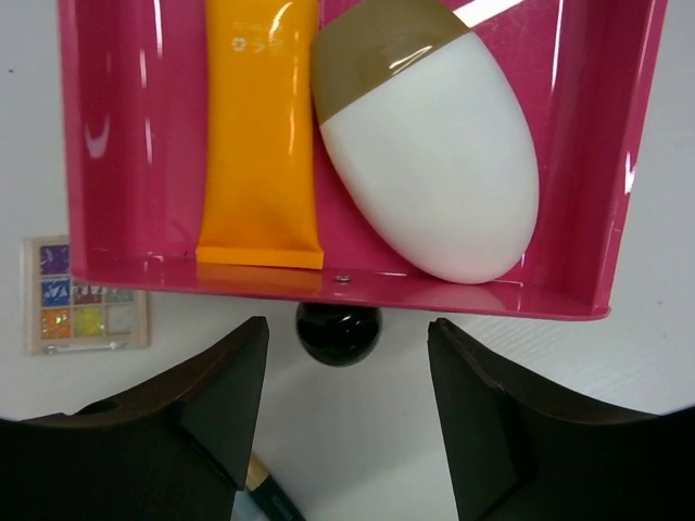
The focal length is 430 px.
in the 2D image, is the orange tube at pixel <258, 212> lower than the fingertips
No.

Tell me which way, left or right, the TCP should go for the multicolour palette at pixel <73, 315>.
To center on the multicolour palette at pixel <73, 315>, the arm must translate left.

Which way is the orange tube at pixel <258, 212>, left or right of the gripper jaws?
To reach the orange tube at pixel <258, 212>, the hand has to go left.

